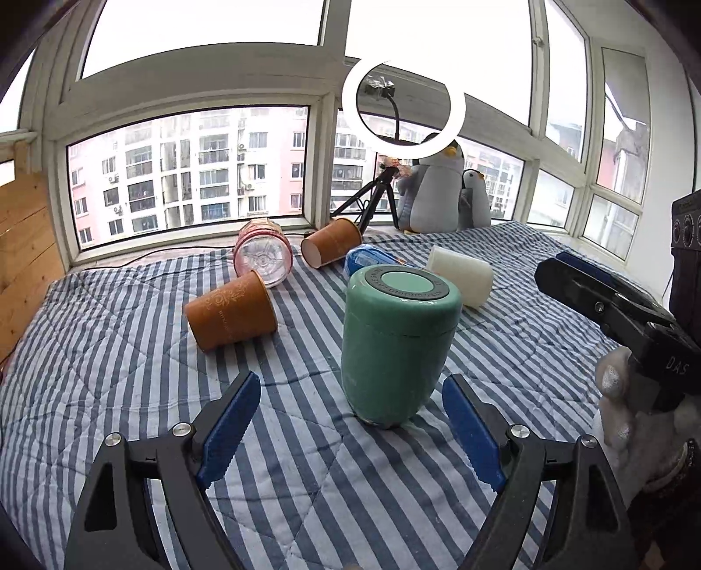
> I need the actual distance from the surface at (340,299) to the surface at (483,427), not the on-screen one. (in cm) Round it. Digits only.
30
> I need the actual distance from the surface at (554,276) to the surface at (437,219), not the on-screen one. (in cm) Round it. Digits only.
60
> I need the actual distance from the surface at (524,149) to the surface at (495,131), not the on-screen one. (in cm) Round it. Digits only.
21
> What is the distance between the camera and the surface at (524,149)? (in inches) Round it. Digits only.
30
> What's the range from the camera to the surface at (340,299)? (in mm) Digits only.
367
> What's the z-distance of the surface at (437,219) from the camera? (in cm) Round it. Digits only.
66
